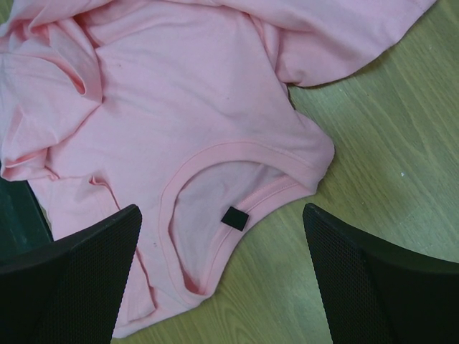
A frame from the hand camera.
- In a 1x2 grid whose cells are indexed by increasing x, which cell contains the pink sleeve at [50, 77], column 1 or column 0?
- column 0
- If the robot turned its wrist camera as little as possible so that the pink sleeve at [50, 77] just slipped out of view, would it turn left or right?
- right
